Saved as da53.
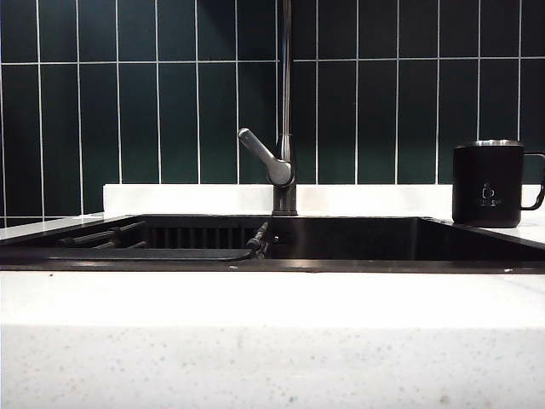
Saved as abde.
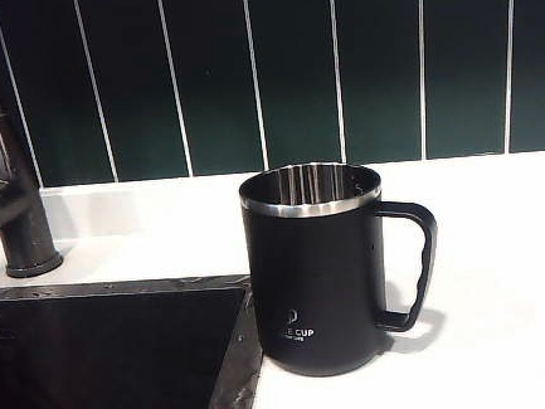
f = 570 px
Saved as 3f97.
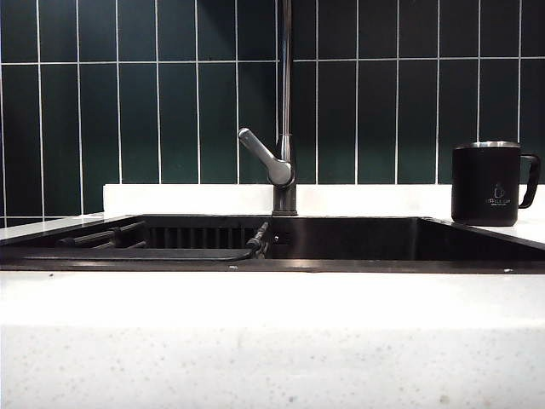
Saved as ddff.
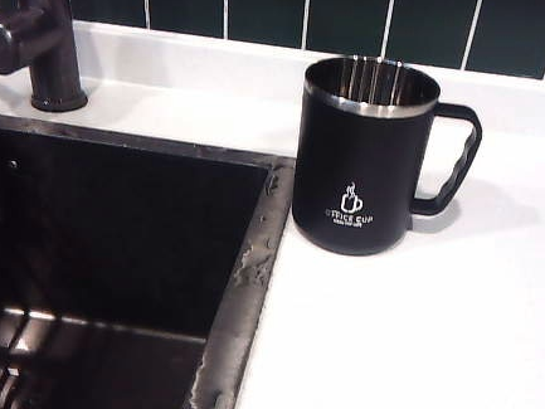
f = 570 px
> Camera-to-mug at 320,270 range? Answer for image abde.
Maybe 31.7 centimeters.
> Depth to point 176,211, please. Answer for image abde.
I'd estimate 58.4 centimeters.
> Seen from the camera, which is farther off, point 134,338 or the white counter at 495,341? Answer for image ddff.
It would be point 134,338.
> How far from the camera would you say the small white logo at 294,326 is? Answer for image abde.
The depth is 32.8 centimeters.
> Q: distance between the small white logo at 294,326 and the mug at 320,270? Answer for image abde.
Roughly 3.9 centimeters in a straight line.
